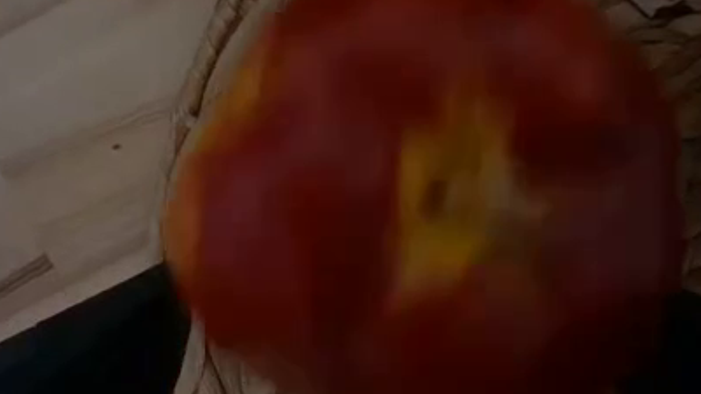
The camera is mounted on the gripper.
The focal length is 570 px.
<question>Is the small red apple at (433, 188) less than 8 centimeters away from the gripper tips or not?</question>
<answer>Yes.</answer>
